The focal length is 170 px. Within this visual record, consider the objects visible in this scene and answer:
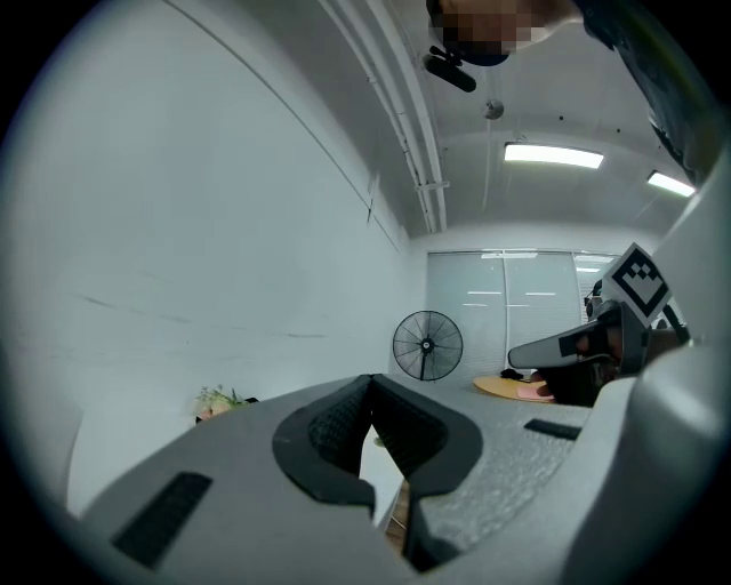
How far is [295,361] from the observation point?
0.787m

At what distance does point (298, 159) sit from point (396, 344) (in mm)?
1963

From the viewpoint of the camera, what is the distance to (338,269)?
110.9 cm

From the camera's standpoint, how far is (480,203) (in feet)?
8.111

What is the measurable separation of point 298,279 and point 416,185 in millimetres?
1748

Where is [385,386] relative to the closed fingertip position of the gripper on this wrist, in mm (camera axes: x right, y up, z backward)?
(3, -4, 16)

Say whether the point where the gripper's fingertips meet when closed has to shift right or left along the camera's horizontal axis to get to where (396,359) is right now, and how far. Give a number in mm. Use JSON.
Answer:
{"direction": "right", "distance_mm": 343}

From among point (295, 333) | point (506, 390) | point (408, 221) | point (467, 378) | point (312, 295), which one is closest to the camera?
point (295, 333)

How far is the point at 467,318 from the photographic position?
2.114 metres

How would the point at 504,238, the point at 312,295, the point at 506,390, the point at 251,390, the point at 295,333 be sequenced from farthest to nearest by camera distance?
the point at 504,238
the point at 506,390
the point at 312,295
the point at 295,333
the point at 251,390

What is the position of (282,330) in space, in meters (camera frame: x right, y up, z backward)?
(-0.387, -0.188, -0.733)

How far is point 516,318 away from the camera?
1833mm

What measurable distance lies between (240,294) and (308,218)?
0.531m

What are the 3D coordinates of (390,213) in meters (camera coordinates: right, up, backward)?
(0.284, 0.950, -2.017)

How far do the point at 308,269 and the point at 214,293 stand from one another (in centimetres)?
47.6

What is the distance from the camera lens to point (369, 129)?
59.89 inches

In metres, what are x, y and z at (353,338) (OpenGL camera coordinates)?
(-0.102, -0.371, -1.270)

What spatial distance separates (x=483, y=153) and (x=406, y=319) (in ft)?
9.269

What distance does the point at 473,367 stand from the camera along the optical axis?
1.894m

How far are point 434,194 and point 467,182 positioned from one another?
1.250 m

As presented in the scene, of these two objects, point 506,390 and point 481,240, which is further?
point 481,240

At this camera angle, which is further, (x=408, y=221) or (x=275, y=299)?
(x=408, y=221)

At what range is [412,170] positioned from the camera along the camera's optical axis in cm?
157.8

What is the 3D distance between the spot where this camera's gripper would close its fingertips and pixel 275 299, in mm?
722

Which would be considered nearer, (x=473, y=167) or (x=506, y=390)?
(x=506, y=390)

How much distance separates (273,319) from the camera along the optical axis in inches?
27.23

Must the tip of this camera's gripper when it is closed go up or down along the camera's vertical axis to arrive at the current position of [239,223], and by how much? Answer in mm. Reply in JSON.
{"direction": "up", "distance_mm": 307}
